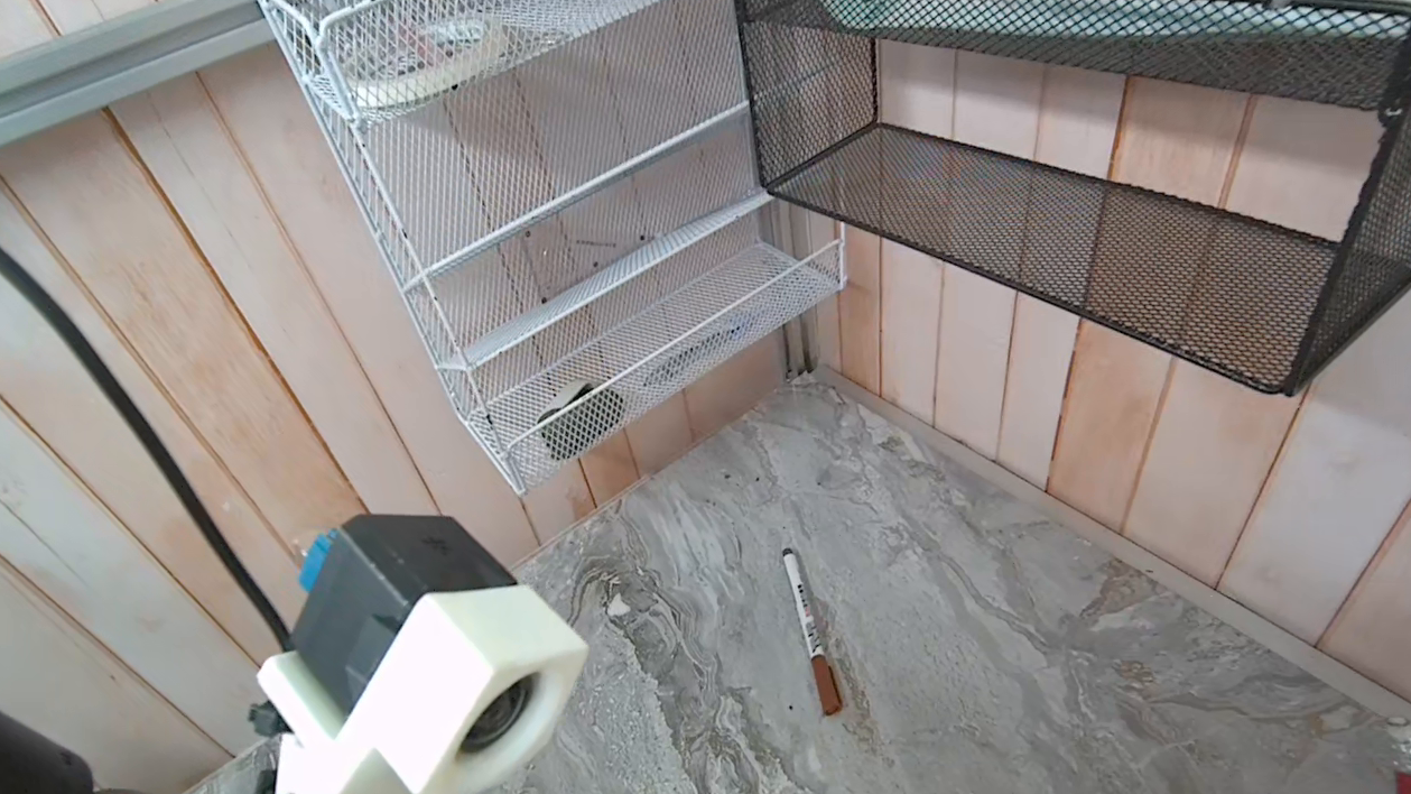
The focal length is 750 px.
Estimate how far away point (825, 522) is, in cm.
64.9
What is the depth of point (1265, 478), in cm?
49.7
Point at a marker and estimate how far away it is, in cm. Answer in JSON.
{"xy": [820, 667], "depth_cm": 54.9}
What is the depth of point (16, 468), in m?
0.474
